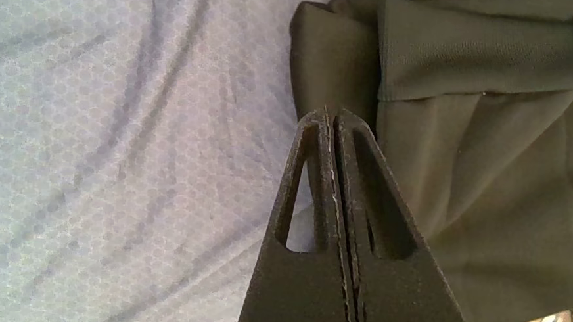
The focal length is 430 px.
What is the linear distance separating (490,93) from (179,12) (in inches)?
8.17

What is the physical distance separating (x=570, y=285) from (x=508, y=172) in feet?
0.376

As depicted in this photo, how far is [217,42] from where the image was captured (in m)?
0.270

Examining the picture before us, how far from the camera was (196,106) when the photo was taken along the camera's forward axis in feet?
0.893

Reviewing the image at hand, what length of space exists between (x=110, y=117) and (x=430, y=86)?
193 millimetres

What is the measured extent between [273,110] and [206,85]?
1.86 inches

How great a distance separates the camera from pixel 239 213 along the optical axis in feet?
0.966

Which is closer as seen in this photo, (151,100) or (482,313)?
(151,100)

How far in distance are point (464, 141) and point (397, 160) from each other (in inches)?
2.28

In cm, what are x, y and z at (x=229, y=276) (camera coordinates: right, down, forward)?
(-4.0, 8.2, 30.8)

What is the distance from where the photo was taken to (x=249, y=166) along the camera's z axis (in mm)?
291

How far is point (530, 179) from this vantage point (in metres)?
0.323

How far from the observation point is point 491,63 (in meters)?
0.270

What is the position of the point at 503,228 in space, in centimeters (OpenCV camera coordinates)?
(16.4, 5.1, 32.1)

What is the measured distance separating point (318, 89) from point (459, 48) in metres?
0.094

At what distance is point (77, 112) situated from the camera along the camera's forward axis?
0.830 ft

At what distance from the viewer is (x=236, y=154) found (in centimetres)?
28.7

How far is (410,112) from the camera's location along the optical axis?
0.247 m

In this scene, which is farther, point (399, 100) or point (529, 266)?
point (529, 266)

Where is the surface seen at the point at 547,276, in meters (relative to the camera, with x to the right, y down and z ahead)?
(0.208, 0.092, 0.339)

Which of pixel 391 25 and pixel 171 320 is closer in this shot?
pixel 391 25
